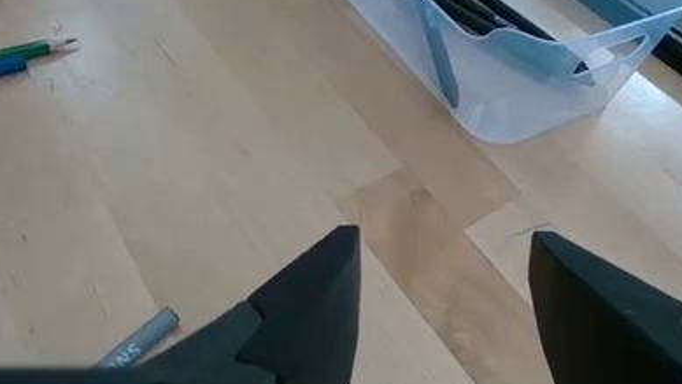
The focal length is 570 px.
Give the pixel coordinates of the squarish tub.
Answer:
(507, 16)

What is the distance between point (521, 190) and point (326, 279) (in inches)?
9.56

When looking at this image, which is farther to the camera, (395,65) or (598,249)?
(395,65)

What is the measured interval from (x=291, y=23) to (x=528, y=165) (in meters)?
0.18

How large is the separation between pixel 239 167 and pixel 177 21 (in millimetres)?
128

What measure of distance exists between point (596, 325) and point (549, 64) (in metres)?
0.23

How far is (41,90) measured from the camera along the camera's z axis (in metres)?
0.31

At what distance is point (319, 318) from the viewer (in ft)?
0.26

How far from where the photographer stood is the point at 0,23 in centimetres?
34.4

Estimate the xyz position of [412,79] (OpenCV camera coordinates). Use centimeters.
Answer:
(4.6, -7.1, 35.4)

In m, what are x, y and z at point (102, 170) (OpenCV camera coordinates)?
(-0.114, -0.011, 0.285)

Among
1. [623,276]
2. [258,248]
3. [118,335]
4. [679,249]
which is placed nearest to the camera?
[623,276]

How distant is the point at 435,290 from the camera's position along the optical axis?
0.857ft

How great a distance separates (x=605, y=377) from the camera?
0.07m

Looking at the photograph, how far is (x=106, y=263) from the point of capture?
0.835 ft

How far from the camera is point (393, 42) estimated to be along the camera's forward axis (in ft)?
1.21

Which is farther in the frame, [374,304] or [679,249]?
[679,249]

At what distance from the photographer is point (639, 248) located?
0.948 feet
